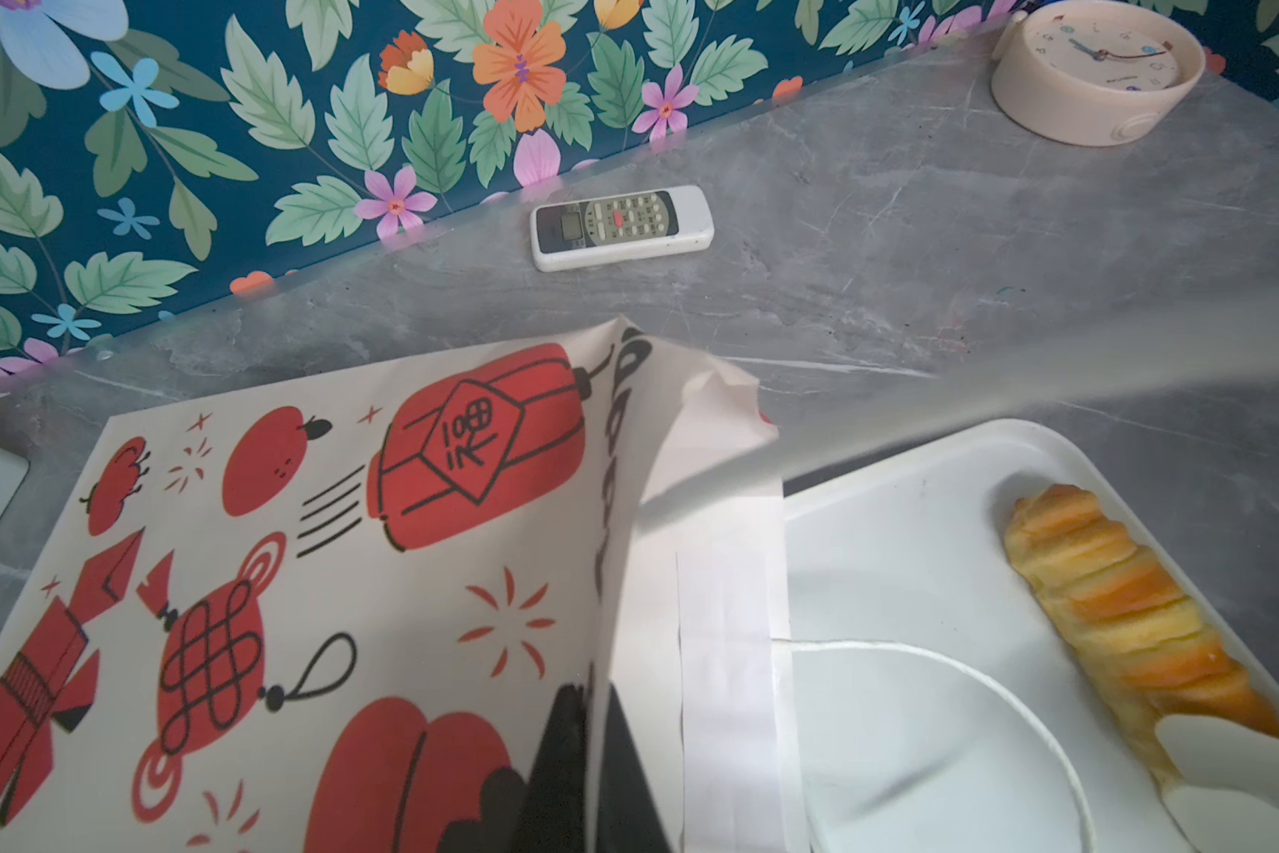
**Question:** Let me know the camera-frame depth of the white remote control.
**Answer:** 36 centimeters

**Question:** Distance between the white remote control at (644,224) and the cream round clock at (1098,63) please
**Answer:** 38 centimeters

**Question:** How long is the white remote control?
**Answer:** 13 centimeters

